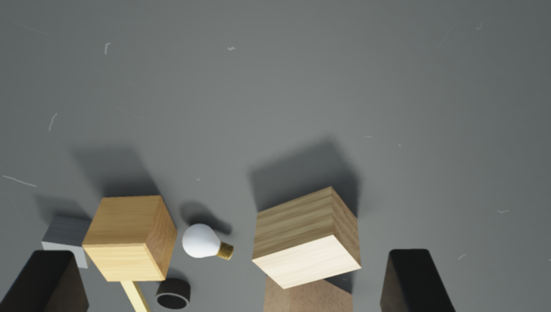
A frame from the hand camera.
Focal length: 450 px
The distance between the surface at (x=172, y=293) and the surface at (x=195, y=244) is 9.0 centimetres.
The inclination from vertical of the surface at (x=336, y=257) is 90 degrees.
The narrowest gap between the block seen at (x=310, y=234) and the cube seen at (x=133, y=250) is 6.7 centimetres.
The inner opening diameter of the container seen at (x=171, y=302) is 2.7 centimetres.
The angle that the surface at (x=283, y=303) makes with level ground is 90 degrees.
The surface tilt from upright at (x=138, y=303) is 89 degrees.
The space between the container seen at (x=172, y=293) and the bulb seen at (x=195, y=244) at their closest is 6.9 centimetres.
